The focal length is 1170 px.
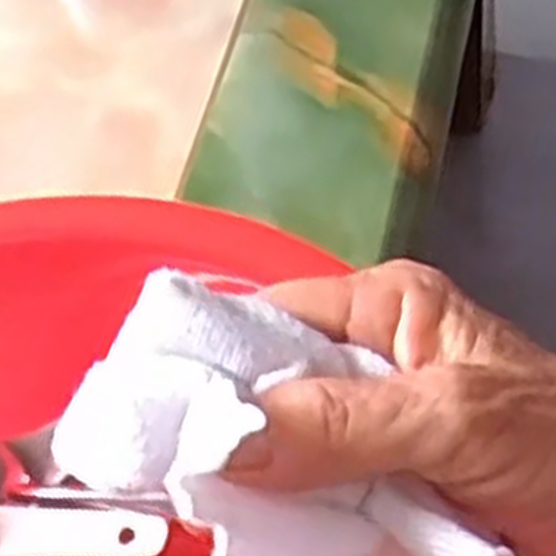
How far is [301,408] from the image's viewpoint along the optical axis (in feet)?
0.835

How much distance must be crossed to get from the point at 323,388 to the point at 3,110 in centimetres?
33.2

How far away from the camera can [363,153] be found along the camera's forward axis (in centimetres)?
49.7

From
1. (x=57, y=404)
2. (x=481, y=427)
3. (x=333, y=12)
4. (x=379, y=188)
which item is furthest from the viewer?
(x=333, y=12)

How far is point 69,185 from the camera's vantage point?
52.5 centimetres

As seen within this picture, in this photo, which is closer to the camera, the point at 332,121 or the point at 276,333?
the point at 276,333

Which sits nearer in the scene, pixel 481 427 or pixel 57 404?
pixel 481 427

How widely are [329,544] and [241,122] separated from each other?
0.281 metres

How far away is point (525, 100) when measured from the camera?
3.805 feet

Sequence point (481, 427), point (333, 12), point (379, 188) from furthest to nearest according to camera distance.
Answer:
point (333, 12) → point (379, 188) → point (481, 427)

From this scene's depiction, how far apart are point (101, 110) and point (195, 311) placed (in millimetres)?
280

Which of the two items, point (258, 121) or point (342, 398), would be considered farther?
point (258, 121)

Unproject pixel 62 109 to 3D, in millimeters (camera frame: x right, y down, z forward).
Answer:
(-98, -77, 534)

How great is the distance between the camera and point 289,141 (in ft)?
1.662

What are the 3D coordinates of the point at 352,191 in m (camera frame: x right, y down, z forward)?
(0.031, -0.036, 0.483)

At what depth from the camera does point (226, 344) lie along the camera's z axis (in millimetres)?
267

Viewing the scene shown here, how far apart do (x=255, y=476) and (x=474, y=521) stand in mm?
51

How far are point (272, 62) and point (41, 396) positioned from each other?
193 millimetres

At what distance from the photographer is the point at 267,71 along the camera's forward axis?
0.521 metres

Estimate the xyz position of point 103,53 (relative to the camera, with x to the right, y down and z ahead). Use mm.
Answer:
(-82, -105, 546)

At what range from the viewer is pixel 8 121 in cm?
54.1

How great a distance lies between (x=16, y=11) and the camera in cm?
56.2

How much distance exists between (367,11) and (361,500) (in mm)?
323
